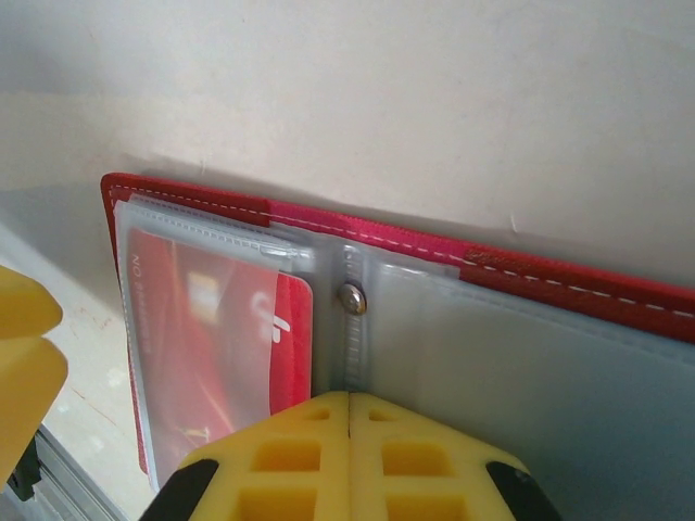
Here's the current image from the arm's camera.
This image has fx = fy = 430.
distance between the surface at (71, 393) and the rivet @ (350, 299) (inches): 7
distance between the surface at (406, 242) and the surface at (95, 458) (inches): 8
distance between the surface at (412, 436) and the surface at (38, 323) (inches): 4
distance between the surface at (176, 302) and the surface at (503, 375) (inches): 3
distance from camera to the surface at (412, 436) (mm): 71
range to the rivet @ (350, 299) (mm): 82
